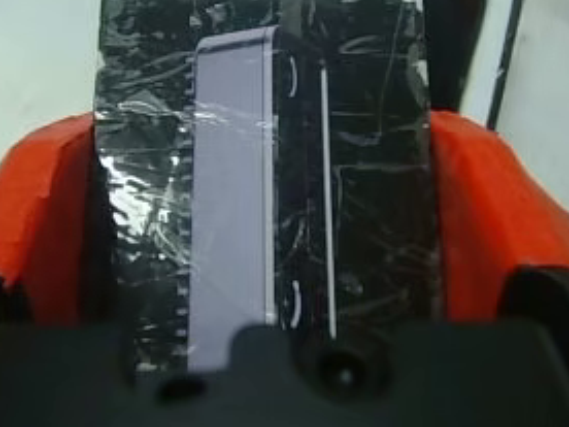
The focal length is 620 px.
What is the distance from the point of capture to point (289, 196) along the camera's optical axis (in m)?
0.103

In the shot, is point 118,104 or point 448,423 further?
point 118,104

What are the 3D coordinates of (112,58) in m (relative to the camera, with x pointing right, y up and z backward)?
(-0.032, 0.028, -0.112)

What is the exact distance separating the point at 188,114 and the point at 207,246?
24 mm

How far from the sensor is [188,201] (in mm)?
104

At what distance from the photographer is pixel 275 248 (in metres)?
0.101

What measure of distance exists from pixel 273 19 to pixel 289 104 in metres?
0.018

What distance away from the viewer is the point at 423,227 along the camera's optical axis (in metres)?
0.104

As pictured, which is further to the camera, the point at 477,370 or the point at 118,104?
the point at 118,104

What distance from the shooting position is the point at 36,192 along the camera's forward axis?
8.9 centimetres

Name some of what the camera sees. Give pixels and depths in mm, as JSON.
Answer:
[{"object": "lid", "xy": [351, 64], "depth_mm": 111}]

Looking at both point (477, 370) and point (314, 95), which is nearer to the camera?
point (477, 370)

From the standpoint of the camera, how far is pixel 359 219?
0.103 meters

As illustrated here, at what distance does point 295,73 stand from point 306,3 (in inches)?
0.58

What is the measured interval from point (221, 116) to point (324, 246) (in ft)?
0.096

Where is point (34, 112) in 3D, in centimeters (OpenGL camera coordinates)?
(-5.7, 2.3, -13.9)

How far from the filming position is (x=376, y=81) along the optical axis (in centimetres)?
11.0

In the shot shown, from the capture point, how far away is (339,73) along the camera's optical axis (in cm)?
11.0
